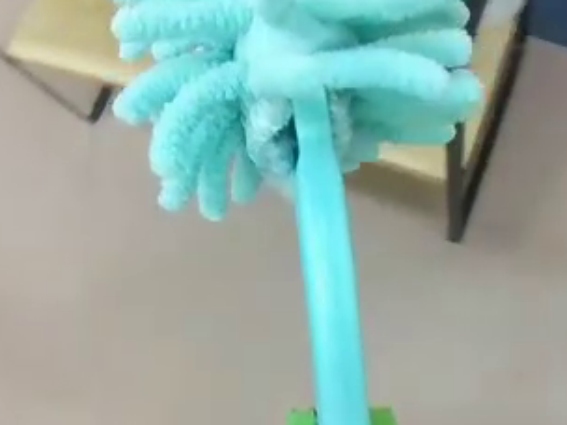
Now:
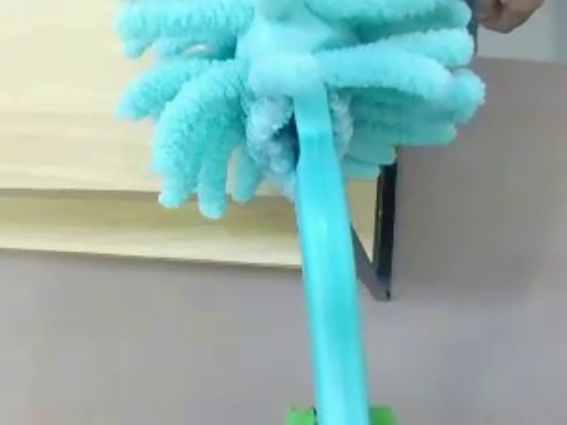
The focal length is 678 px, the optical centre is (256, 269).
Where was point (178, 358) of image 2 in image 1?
[256, 247]
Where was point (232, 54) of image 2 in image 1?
moved
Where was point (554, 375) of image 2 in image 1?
out of view
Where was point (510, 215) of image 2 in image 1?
out of view
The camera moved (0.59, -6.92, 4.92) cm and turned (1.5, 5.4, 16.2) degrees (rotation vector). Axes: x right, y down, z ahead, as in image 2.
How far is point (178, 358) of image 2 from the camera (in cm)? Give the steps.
In image 1: (256, 247)
Lens distortion: small
Without the rotation = (256, 247) rotated by (-1.5, -5.4, -16.2) degrees = (189, 274)
Shift in y = 274 - 358 = -84 px
Pixels from centre = 274 - 269 = 5 px
Depth = (focal length × move down - pixels from centre × move ahead) / shift = (678 × (-6.92) - 5 × 4.92) / (-84) = (-4691.76 - 24.6) / (-84) = -4716.36 / (-84) = 56.1 cm
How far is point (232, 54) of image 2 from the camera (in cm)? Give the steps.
In image 1: it moved, so can't triangulate
Estimated depth ≈ 13.5 cm
